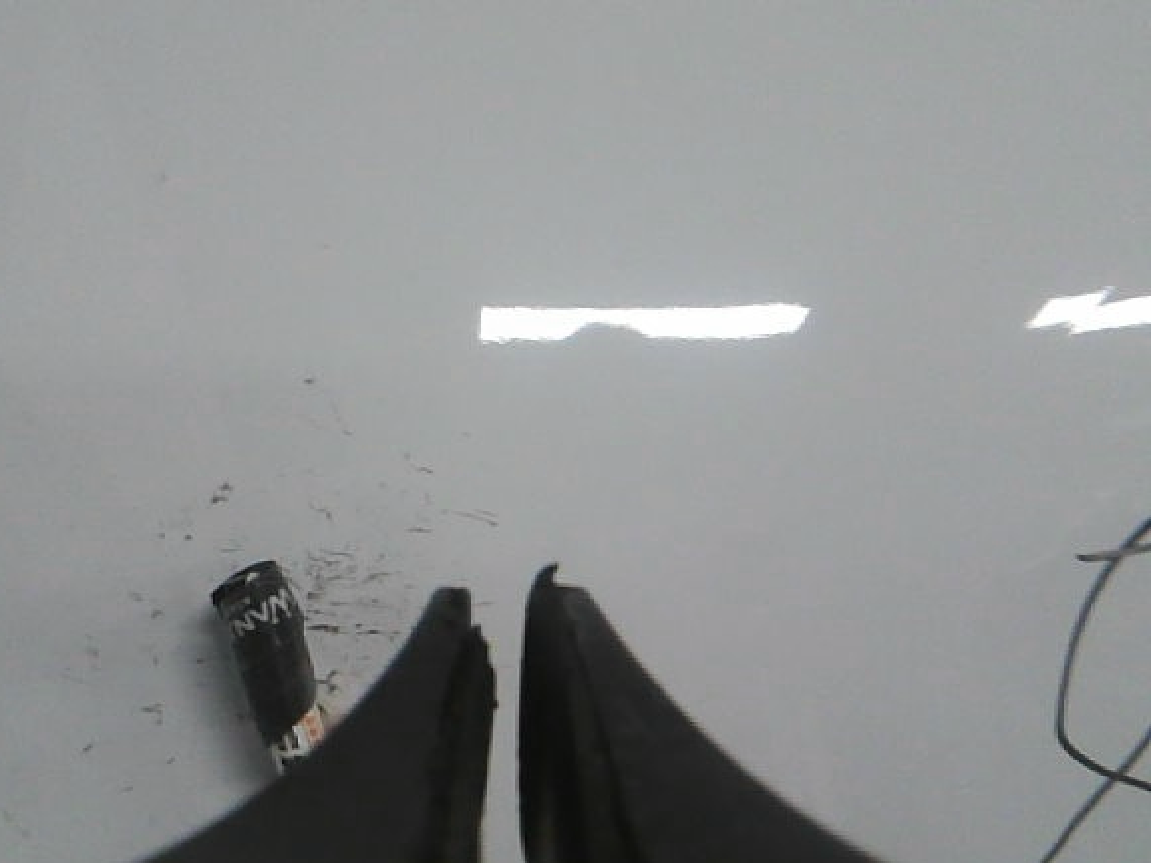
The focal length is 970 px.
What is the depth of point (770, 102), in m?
0.287
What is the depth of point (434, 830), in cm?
6.6
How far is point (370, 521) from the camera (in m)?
0.285
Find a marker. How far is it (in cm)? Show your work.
Pixel: (257, 601)
Edges: (242, 677), (307, 654)
Span in the image = √((307 − 242)² + (677 − 654)²) = 69 px
Actual span ≈ 1.8 cm
Distance from the camera = focal length × actual span / span in the image = 970 × 1.8 / 69 = 25.3 cm
